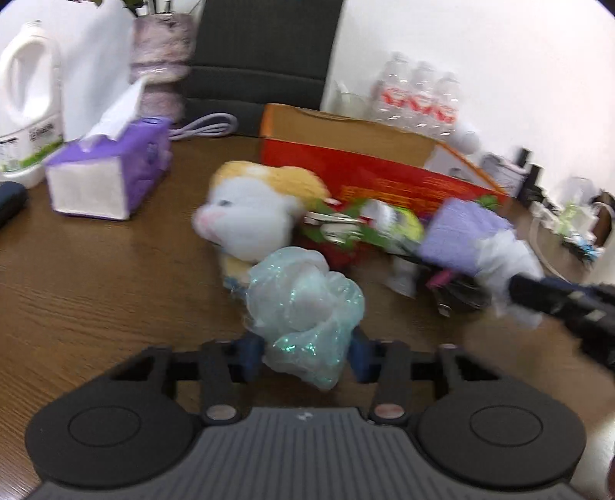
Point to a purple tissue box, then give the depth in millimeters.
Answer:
[112, 172], 197 millimeters

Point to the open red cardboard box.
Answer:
(368, 172)

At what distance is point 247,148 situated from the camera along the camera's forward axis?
0.43 metres

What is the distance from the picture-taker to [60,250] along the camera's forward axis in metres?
0.18

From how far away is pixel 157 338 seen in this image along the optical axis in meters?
0.15

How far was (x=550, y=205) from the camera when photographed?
55.7 cm

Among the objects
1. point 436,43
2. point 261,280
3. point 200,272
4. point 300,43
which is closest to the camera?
point 261,280

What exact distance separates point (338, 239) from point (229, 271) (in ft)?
0.29

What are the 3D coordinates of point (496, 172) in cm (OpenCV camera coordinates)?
(46.6, -21.0, 57.1)

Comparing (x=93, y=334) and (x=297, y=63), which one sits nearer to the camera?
(x=93, y=334)

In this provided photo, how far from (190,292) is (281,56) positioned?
432 millimetres

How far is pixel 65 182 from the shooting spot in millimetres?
192

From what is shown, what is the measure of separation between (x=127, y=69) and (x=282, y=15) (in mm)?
393

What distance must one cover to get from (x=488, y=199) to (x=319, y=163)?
0.23 m

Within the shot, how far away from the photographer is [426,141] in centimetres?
47.2

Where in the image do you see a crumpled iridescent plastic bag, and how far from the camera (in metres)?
[307, 304], 0.116 metres

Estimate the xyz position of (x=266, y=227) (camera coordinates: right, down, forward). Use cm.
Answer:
(-2.4, -1.8, 17.0)

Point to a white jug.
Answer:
(27, 100)

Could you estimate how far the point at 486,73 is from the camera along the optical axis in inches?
18.84

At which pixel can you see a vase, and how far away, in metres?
[161,61], 0.384 metres

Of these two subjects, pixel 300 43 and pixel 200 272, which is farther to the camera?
pixel 300 43

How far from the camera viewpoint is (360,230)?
0.23m
